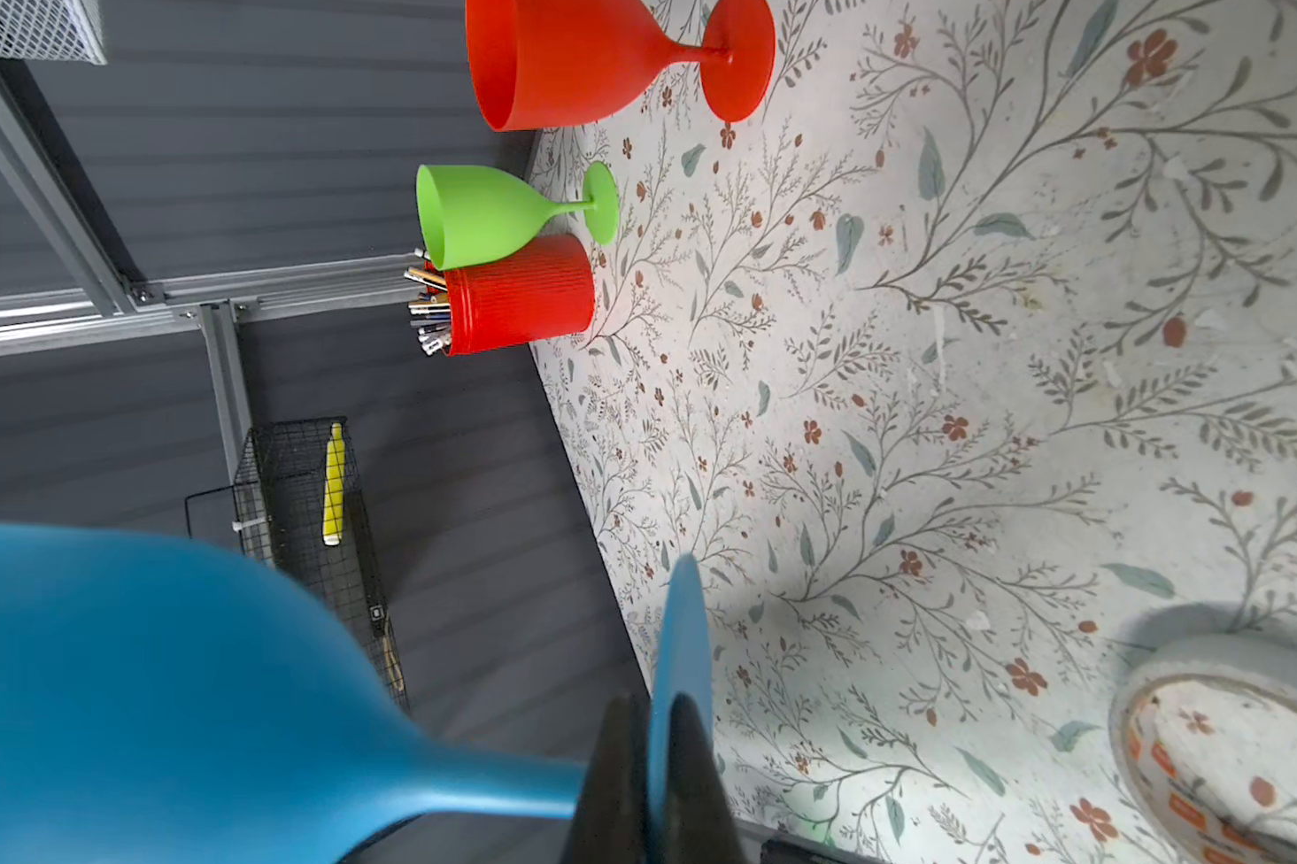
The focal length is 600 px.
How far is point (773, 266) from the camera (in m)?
0.403
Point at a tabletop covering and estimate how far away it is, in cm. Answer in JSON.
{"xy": [1049, 366], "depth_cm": 26.5}
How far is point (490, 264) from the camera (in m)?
0.592
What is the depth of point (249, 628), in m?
0.106
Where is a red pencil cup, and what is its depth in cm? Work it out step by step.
Pixel: (518, 299)
Endpoints: (451, 305), (592, 278)
Apparent span = √((592 - 451)² + (305 - 278)²) = 144 px
True span ≈ 14.8 cm
Depth = focal length · true span / apparent span = 600 · 14.8 / 144 = 61.7 cm
